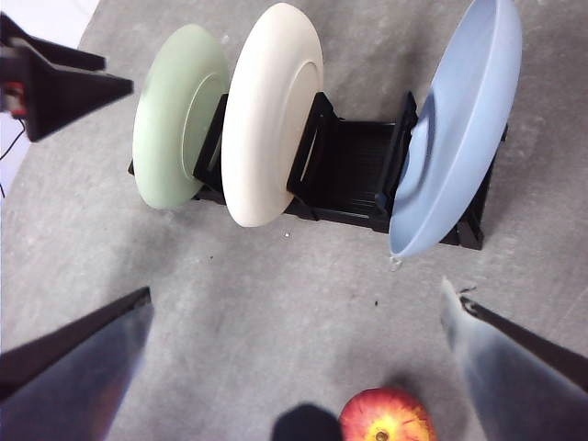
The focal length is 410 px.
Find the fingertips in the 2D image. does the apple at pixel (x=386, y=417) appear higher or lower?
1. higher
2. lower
2. lower
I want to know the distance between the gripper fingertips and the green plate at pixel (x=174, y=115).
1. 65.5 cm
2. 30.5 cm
2. 30.5 cm
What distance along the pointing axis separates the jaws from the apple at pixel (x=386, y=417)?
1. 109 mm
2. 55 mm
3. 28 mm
1. 109 mm
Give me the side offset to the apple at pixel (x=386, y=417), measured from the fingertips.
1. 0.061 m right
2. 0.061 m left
1. 0.061 m right
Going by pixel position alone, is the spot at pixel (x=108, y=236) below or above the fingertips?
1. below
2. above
2. above
